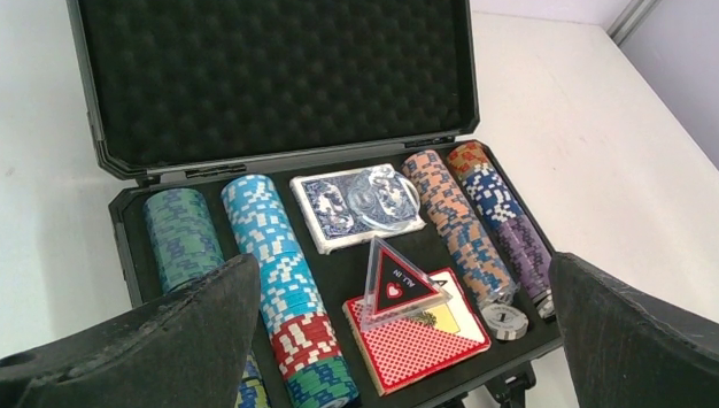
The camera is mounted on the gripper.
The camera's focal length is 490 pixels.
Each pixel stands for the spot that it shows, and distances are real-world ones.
* **range point x=152, y=13 to point x=389, y=71:** 19.8 centimeters
* **measured depth of point x=329, y=61:** 43.1 centimeters
* **camera range to point x=53, y=123:** 42.2 centimeters
* **range point x=53, y=123 to point x=225, y=86:** 14.8 centimeters
